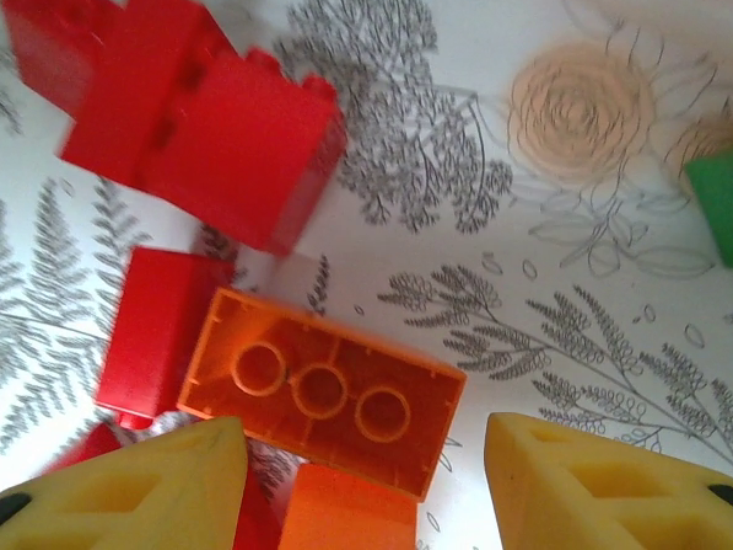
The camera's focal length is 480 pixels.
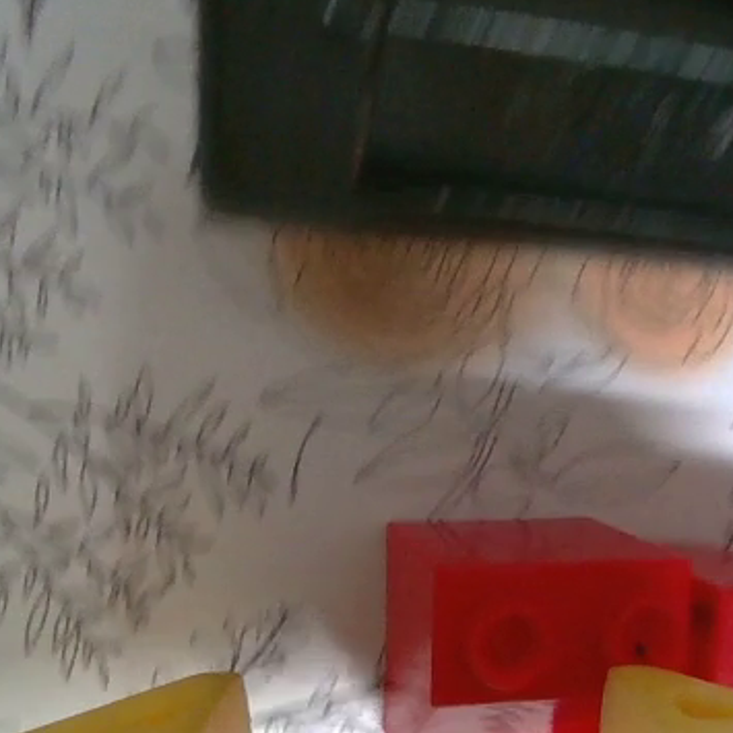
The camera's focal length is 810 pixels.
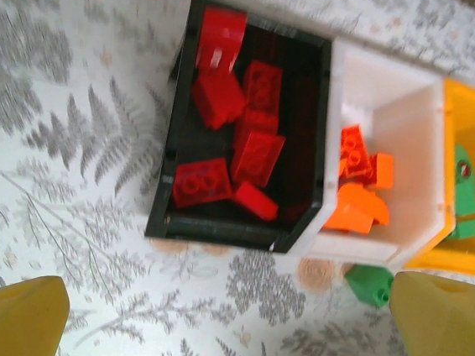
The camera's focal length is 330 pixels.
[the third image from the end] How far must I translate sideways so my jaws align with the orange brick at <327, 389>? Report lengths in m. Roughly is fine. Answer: left 0.01
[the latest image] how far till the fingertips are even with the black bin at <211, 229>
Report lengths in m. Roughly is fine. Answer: 0.14
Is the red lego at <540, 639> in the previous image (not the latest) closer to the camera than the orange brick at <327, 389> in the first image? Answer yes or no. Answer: Yes
